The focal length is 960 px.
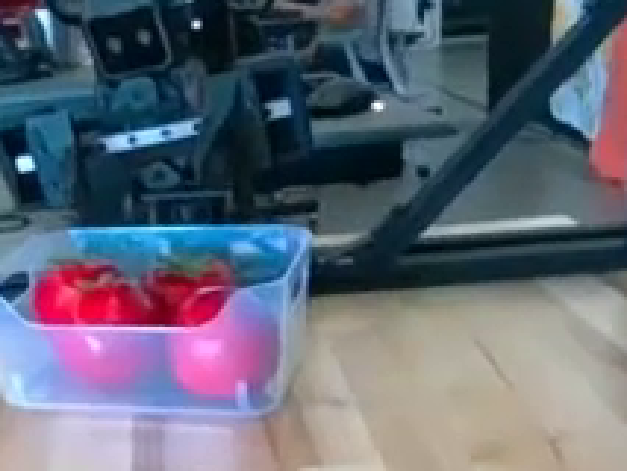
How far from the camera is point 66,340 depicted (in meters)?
0.55

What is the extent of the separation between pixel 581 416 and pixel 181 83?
29.5 cm

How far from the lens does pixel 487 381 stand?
1.943 ft

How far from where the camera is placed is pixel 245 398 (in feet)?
1.80

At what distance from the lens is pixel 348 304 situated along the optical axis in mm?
744

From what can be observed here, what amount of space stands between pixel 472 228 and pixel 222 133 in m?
0.39

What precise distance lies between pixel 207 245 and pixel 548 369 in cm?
23.1

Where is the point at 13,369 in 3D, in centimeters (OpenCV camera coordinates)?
(-18.4, 8.1, 56.1)

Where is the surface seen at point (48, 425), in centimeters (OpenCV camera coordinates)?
(-15.8, 11.3, 54.7)

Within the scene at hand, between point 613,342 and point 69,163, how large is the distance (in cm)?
36.5

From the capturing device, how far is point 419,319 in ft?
2.32

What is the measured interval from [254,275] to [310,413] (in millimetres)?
132

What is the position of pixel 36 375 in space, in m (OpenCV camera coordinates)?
(-0.168, 0.084, 0.560)

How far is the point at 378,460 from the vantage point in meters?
0.50

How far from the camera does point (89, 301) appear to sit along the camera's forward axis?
1.862 ft

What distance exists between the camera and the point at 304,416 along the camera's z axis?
1.805ft

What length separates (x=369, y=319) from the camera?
712 millimetres
